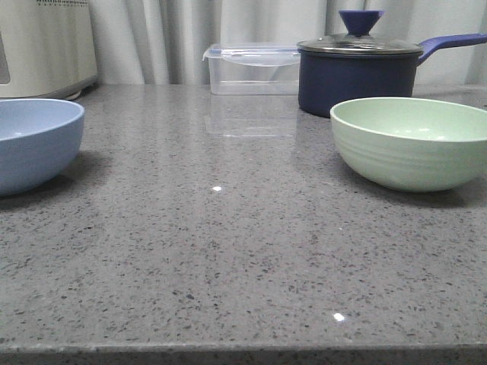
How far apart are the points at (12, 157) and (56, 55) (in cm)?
34.5
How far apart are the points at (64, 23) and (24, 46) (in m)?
0.093
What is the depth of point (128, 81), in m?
0.747
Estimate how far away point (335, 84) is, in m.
0.487
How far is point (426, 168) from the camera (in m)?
0.261
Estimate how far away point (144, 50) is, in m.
0.796
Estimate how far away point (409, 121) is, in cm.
36.8
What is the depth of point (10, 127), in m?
0.359
